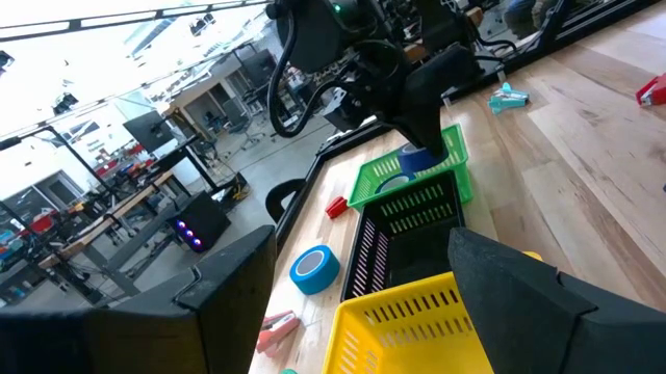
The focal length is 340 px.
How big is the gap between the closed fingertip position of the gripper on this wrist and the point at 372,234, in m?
0.276

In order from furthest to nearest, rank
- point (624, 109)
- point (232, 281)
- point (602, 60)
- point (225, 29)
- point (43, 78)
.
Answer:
1. point (225, 29)
2. point (43, 78)
3. point (602, 60)
4. point (624, 109)
5. point (232, 281)

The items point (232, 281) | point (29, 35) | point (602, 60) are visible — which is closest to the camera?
point (232, 281)

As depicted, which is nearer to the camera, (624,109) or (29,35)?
(624,109)

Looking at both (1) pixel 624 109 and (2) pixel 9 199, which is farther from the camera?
(2) pixel 9 199

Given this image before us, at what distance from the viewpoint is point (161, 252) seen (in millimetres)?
3646

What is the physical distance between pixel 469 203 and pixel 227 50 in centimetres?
472.8

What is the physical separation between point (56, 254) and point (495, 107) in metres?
3.574

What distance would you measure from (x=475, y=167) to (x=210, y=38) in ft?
15.527

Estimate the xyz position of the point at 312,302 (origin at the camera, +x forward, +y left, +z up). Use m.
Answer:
(0.398, 0.027, -0.134)

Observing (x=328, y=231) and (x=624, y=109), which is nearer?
(x=624, y=109)

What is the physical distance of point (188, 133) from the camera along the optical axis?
14.294ft

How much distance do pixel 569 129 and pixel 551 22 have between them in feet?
1.129

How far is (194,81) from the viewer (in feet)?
14.282

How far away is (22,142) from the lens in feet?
10.726

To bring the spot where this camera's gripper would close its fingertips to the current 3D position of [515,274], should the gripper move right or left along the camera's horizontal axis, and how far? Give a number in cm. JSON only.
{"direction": "right", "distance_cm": 2.9}

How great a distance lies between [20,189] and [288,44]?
418.5 cm

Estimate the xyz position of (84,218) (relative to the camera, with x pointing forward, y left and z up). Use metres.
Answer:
(3.225, 2.426, -0.278)

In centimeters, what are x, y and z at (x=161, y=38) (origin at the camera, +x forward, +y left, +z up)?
(414.3, 215.7, 187.8)

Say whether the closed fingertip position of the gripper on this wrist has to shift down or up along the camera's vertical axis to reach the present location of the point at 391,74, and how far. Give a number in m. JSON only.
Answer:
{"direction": "up", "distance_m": 0.137}

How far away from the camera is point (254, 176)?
4.253 metres

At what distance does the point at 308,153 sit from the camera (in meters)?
3.758

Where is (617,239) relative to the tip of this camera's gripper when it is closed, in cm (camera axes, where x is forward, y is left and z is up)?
(14.6, -20.6, -1.9)

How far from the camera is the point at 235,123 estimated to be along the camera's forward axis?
182.07 inches

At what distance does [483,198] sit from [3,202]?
13.208 ft

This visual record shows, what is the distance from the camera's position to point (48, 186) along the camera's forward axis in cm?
335.3

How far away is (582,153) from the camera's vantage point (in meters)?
0.356
